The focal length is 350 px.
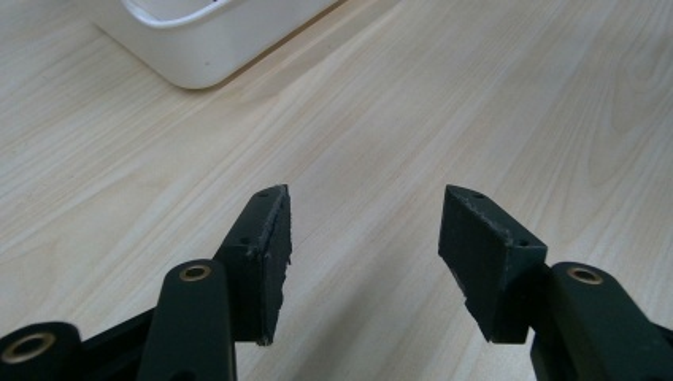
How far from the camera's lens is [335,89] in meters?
0.21

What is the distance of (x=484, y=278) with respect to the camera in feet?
0.26

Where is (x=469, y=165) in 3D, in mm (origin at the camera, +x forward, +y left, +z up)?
(179, -69, 13)

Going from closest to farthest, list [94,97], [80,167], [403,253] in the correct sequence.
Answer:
[403,253] < [80,167] < [94,97]

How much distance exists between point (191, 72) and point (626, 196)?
0.23 m

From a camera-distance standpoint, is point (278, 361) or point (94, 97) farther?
point (94, 97)

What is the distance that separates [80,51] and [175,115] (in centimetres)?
9.3

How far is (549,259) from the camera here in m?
0.15

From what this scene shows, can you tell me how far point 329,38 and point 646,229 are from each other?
0.670 feet

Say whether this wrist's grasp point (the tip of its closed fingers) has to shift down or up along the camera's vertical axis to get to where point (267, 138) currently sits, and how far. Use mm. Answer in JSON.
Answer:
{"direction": "up", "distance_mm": 36}

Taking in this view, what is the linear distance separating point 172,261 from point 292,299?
5.8 cm

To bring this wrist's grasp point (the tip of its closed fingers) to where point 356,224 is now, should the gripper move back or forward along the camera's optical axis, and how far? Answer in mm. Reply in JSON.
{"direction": "forward", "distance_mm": 50}

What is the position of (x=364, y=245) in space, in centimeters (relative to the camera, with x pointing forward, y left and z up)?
(15.8, -1.3, -2.5)

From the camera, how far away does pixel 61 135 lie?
0.622 feet

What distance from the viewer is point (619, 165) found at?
0.18 metres

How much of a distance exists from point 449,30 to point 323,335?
209mm

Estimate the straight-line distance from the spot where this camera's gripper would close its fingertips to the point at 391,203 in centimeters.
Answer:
5.8

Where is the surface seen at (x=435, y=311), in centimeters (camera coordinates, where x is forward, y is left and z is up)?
(14.3, -4.1, -5.1)

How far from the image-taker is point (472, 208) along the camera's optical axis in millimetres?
86

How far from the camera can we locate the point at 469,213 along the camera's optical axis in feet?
0.28

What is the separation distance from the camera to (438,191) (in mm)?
172

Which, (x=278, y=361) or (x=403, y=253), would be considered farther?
(x=403, y=253)

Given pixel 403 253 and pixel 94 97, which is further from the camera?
pixel 94 97

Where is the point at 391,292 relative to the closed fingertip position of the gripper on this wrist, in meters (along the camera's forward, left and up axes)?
(0.034, -0.014, -0.036)

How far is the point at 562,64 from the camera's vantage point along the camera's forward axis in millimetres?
216

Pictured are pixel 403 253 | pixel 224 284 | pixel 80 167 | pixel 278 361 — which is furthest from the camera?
pixel 80 167
